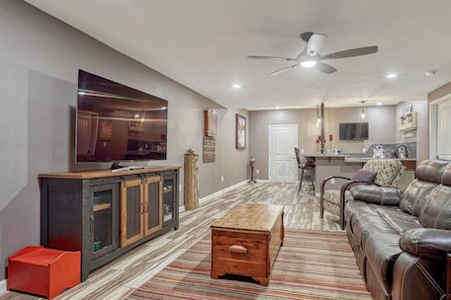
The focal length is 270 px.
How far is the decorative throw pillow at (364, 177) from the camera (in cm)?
394.3
